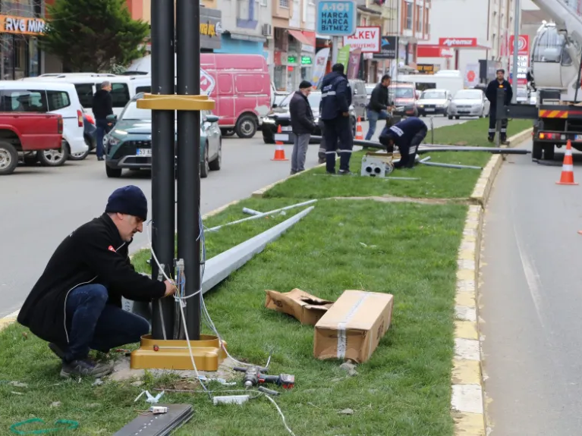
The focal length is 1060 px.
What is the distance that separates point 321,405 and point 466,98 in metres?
52.8

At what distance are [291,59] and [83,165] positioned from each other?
123 ft

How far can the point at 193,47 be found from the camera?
568 centimetres

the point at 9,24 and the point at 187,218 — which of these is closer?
the point at 187,218

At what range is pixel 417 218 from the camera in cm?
1243

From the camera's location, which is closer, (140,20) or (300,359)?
(300,359)

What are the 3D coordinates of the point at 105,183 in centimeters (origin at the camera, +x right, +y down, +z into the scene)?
(-318, -59, 1829)

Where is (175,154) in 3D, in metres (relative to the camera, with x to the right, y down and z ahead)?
(-0.63, -0.35, 5.82)

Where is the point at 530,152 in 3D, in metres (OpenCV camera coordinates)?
(6.22, -1.71, 27.49)

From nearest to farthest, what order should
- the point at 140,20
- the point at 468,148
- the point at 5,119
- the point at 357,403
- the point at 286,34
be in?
1. the point at 357,403
2. the point at 5,119
3. the point at 468,148
4. the point at 140,20
5. the point at 286,34

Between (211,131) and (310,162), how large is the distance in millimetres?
3382

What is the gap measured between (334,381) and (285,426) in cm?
83

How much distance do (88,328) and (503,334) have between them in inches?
131

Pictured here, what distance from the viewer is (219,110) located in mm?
32076

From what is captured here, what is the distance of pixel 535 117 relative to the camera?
87.5ft

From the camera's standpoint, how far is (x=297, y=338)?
662cm

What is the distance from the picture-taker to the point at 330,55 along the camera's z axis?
188ft

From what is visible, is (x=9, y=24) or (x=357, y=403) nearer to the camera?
(x=357, y=403)

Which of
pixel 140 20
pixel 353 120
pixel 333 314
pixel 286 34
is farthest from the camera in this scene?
pixel 286 34

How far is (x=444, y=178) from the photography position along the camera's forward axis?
17438mm

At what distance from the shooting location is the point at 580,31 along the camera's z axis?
91.6 ft

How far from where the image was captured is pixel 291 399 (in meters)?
5.34

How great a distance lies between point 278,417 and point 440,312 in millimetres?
2685
